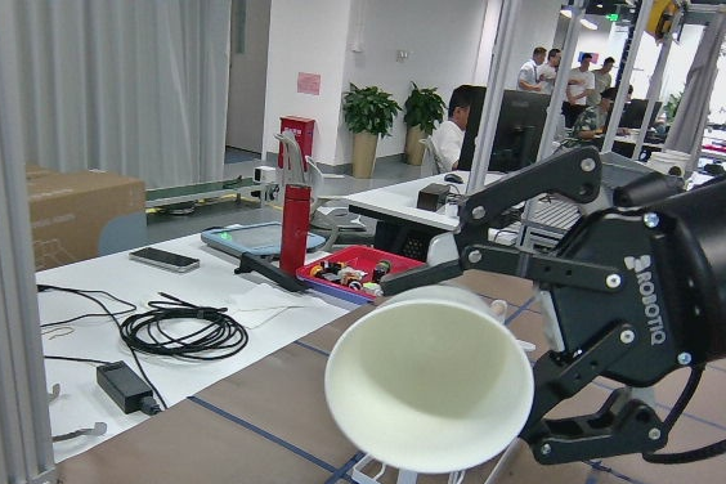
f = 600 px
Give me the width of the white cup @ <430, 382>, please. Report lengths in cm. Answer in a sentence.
The width across the white cup @ <430, 382> works out to 9.5 centimeters.
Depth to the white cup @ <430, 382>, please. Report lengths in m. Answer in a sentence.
The estimated depth of the white cup @ <430, 382> from the camera is 0.309 meters.
